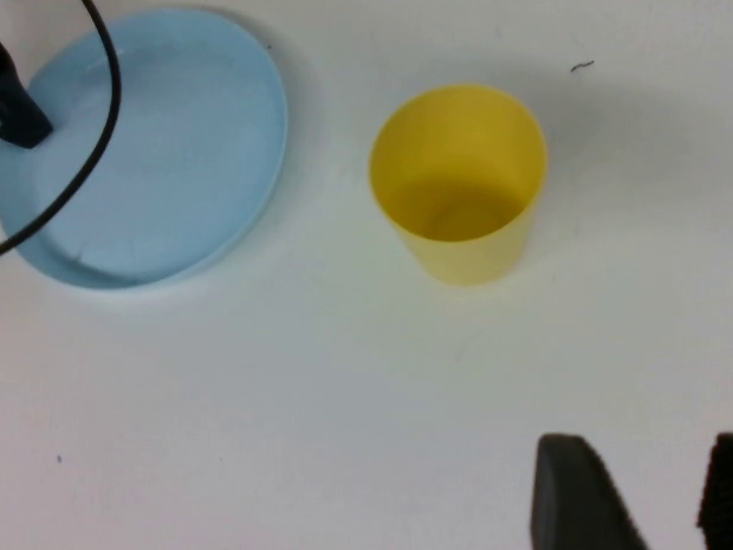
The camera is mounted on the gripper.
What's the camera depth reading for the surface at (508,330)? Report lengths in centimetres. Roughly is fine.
38

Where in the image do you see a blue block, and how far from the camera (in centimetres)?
Not in the image

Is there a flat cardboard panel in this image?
Nope

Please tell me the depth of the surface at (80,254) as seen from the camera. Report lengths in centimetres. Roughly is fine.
45

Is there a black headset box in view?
Nope

